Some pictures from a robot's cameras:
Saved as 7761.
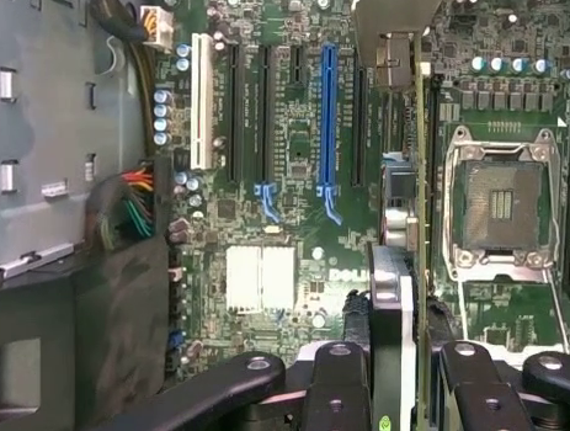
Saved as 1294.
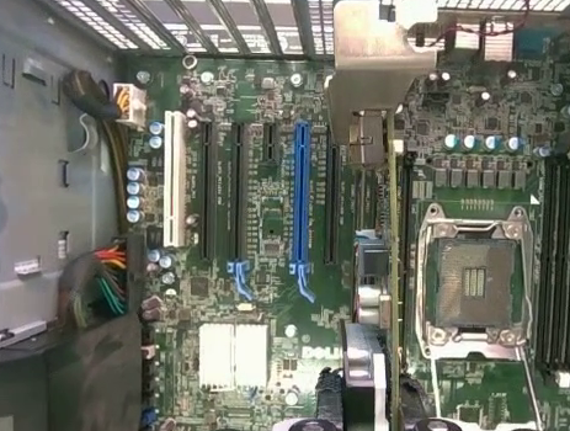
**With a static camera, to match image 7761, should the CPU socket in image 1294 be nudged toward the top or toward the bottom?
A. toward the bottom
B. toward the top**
B

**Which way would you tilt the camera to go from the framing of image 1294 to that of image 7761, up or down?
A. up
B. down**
B

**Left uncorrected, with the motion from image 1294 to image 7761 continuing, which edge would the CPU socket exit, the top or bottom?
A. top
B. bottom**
A

